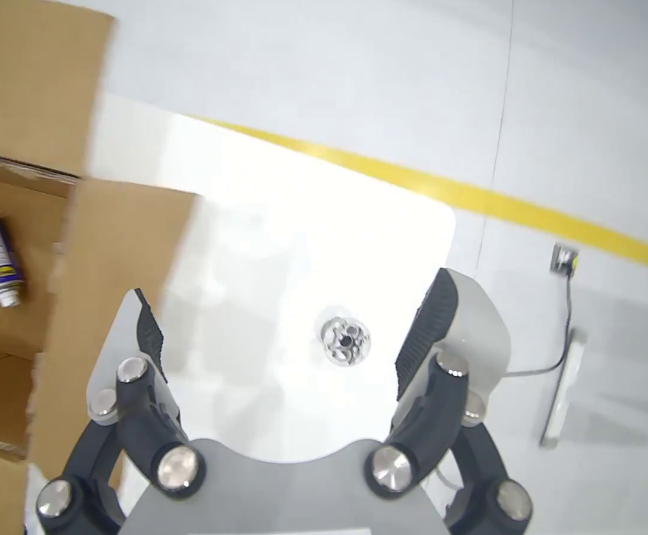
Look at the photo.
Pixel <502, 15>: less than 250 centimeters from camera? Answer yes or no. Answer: Yes.
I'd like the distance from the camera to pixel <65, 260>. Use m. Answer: 0.197
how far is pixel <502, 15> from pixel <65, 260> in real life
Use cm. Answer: 168.0
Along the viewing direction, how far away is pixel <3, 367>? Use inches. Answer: 11.5
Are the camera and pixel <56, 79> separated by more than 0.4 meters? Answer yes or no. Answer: No.
